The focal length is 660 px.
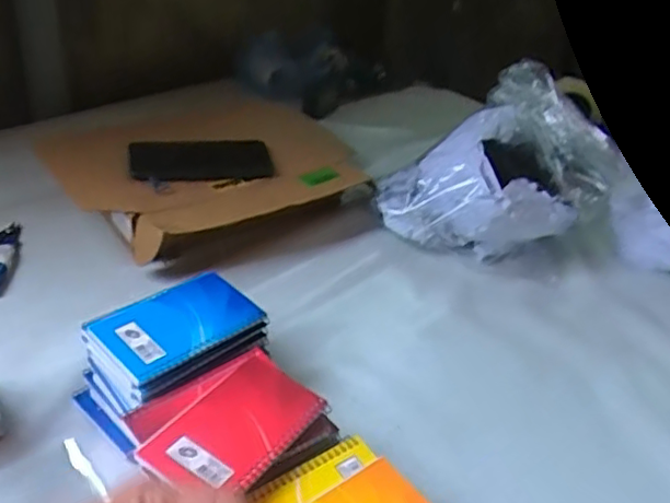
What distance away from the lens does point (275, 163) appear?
0.857 metres

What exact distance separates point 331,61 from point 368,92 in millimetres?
85

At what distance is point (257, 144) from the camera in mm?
850

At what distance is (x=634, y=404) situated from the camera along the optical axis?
663 millimetres

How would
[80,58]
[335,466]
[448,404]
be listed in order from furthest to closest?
[80,58], [448,404], [335,466]

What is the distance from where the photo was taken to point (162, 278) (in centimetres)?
73.8

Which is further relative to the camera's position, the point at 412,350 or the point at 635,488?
the point at 412,350

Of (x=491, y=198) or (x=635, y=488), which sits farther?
(x=491, y=198)

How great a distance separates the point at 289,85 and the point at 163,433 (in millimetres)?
775

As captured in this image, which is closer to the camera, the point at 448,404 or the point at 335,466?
the point at 335,466

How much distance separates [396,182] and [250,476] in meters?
0.483

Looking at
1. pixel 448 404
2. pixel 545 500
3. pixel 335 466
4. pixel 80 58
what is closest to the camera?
pixel 335 466

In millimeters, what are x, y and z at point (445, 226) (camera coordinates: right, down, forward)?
(135, -30, 803)

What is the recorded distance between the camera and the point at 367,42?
160.4cm

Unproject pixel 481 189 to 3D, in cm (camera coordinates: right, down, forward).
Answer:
(17.1, -7.2, 76.8)

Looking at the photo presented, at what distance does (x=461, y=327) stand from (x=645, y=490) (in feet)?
0.781

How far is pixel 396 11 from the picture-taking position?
5.242 ft

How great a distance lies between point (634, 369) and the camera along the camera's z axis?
2.316 feet

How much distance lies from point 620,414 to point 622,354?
9.4cm

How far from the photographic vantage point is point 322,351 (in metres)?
0.667

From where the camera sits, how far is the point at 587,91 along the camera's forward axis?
1050 mm

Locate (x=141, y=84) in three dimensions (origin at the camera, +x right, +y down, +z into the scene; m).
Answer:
(-0.349, -0.301, 1.183)

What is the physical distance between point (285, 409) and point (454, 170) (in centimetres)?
40.9
